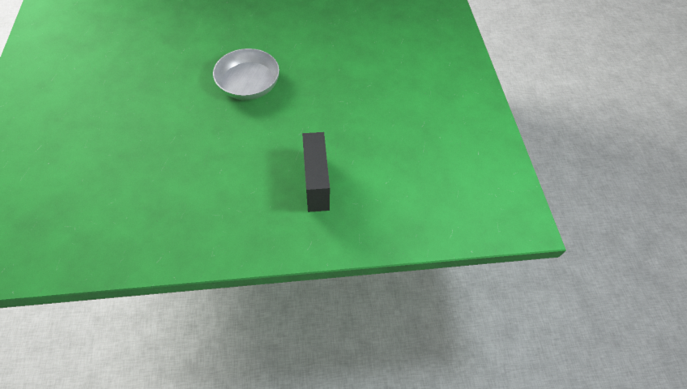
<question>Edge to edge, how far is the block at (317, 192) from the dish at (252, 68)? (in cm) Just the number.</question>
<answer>15</answer>
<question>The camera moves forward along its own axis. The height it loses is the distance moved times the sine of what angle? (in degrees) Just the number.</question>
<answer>59</answer>
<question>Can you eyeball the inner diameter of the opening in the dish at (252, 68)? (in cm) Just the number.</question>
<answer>12</answer>
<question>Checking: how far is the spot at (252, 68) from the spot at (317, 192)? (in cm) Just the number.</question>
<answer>34</answer>
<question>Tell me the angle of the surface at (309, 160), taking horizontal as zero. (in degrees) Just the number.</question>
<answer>0</answer>
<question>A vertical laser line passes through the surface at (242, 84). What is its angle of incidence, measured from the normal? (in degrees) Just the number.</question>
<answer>0</answer>
